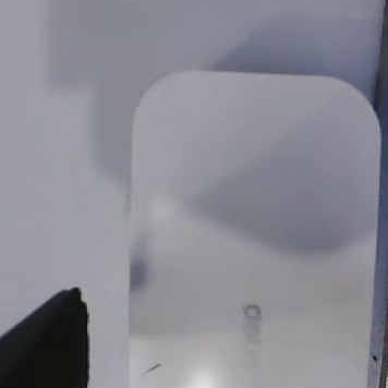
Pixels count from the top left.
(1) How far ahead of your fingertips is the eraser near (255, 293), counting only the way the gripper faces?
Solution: 1.6 cm
